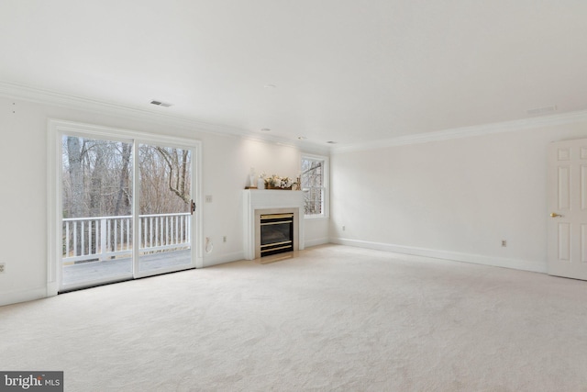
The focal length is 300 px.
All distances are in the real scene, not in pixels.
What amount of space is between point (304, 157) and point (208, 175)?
9.03 feet

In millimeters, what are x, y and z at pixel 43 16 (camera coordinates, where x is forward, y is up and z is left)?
(2160, 1301, 1808)

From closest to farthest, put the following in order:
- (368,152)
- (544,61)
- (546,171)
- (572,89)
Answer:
(544,61) < (572,89) < (546,171) < (368,152)

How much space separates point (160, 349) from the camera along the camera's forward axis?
8.06 ft

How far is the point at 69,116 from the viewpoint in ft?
12.9

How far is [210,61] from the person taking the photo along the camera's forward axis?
2.91 meters

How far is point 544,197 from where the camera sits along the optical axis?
488 cm

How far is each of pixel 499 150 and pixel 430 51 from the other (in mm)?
3580

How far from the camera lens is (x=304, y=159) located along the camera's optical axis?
24.5 feet

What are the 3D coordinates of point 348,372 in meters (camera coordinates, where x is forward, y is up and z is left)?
(2.13, -1.26, -0.39)

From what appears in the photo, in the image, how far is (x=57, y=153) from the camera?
12.6ft

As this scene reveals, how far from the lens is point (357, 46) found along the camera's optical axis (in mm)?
2600

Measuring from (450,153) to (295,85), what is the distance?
3854 mm

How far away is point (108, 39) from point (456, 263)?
6.10 meters

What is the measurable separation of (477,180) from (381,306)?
11.7ft

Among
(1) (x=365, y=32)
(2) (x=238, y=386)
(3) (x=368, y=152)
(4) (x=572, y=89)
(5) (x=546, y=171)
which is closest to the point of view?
(2) (x=238, y=386)

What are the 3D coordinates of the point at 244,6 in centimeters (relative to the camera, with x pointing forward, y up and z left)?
(206, 130, 34)

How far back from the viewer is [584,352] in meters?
2.39

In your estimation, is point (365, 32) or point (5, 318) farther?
point (5, 318)

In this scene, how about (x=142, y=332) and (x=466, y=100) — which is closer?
(x=142, y=332)

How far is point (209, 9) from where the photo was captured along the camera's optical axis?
6.86 ft

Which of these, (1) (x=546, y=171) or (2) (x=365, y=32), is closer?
(2) (x=365, y=32)

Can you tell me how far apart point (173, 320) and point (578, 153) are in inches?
236
